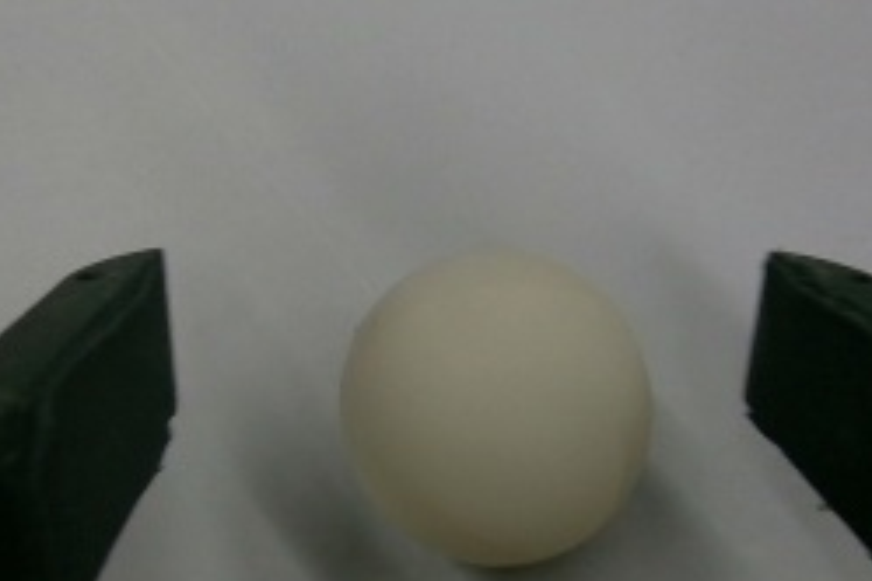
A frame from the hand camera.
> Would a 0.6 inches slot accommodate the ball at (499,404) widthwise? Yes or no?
no
